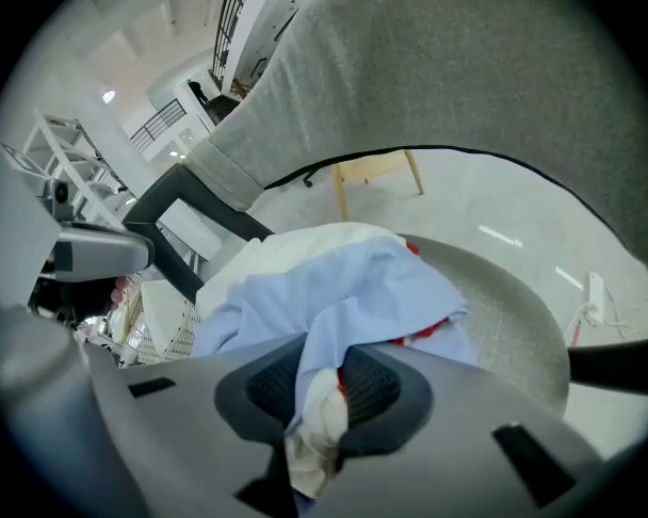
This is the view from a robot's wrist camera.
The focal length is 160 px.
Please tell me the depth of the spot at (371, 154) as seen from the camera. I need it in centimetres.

Depth: 18.5 cm.

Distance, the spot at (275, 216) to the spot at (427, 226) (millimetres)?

The distance is about 1172 mm.

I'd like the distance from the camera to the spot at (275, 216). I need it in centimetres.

About 136.4 cm from the camera.

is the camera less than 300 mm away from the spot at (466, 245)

No.

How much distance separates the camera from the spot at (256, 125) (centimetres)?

Close to 15.8 cm.

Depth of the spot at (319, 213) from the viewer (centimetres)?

Around 109.8 cm.

